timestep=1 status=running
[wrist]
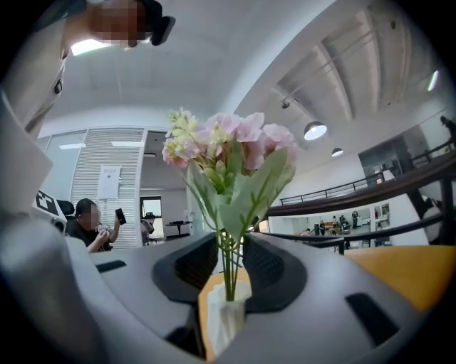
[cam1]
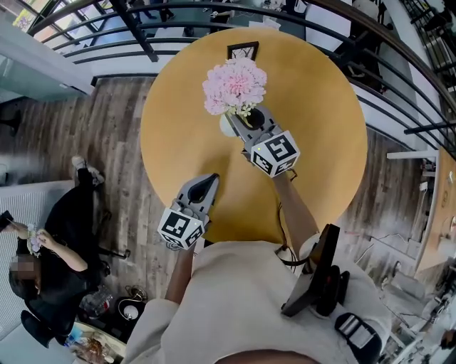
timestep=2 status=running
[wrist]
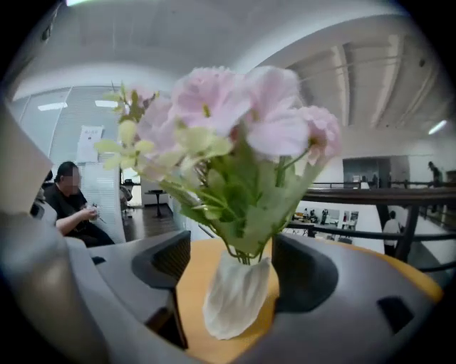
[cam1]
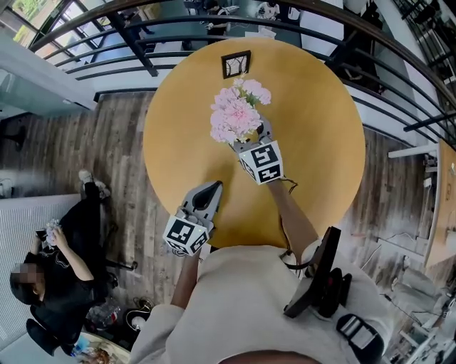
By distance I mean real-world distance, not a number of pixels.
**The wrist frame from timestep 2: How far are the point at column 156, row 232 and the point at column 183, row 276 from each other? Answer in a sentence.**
As the crow flies, the point at column 156, row 232 to the point at column 183, row 276 is 216 centimetres.

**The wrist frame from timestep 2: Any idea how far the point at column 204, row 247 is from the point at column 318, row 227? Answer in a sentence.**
The actual distance between the point at column 204, row 247 and the point at column 318, row 227 is close to 62 centimetres.

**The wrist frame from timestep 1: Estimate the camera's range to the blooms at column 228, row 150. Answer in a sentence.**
The distance between the lens and the blooms at column 228, row 150 is 9 centimetres.

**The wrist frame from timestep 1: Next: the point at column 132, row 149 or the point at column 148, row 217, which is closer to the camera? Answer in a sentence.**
From the camera's viewpoint, the closer of the point at column 132, row 149 and the point at column 148, row 217 is the point at column 132, row 149.

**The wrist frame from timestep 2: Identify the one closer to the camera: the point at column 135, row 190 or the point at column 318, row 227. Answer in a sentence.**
Looking at the point at column 135, row 190 and the point at column 318, row 227, the camera sits closer to the point at column 318, row 227.

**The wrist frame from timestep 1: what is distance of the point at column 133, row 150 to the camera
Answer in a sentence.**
The depth of the point at column 133, row 150 is 121 centimetres.

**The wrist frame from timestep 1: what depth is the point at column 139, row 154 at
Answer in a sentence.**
The distance between the camera and the point at column 139, row 154 comes out to 124 centimetres.

